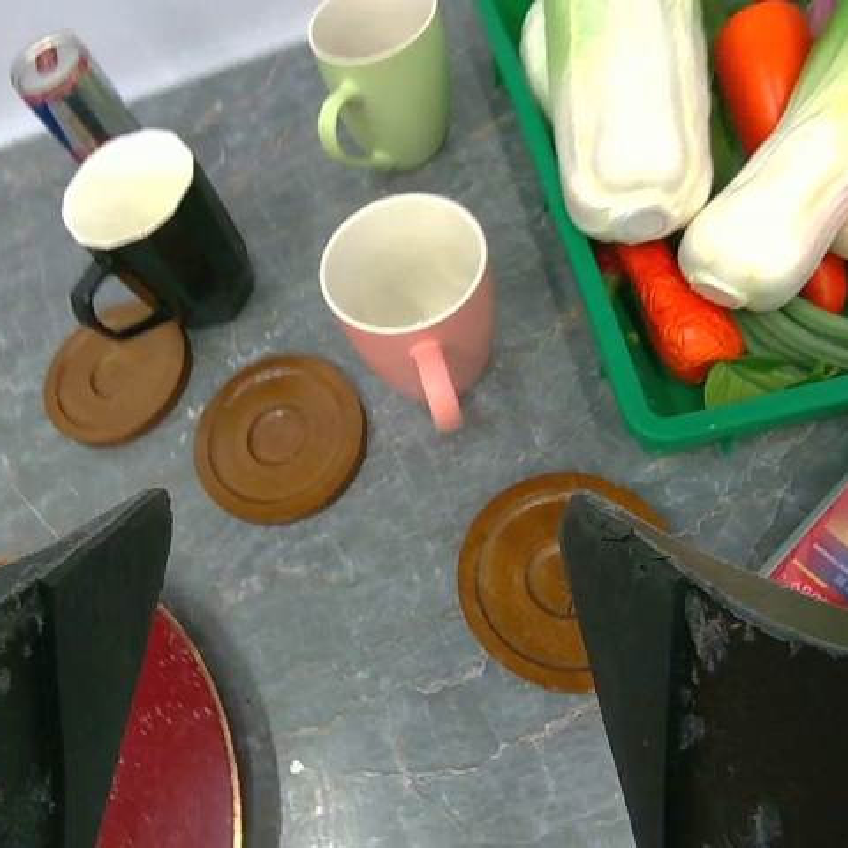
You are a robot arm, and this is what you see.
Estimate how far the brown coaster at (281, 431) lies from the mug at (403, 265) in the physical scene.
0.126m

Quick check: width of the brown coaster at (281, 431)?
0.108m

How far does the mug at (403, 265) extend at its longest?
0.110m

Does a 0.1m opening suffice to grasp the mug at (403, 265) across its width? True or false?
true

